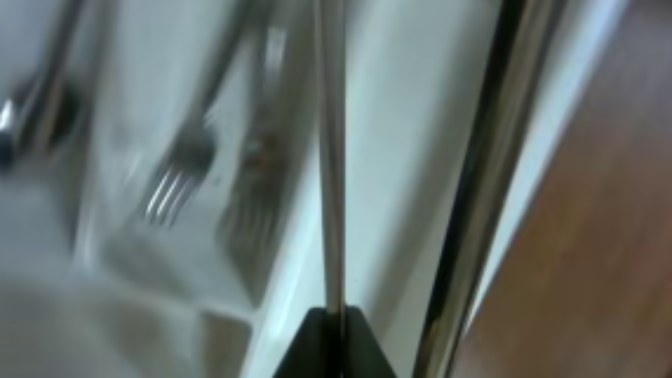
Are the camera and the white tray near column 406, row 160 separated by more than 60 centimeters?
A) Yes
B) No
B
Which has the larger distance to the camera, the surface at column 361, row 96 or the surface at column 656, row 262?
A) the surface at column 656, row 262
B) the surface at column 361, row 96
A
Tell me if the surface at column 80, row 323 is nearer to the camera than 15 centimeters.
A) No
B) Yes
A
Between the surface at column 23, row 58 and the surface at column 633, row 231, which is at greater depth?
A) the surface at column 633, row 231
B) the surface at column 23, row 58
A
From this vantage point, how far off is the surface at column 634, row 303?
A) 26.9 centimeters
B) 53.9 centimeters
A
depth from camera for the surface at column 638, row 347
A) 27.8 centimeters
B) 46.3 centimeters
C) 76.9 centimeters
A
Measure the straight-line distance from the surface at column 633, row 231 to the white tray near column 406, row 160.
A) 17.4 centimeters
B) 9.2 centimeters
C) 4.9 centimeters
A
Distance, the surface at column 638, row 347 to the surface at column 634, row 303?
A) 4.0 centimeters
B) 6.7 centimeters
A
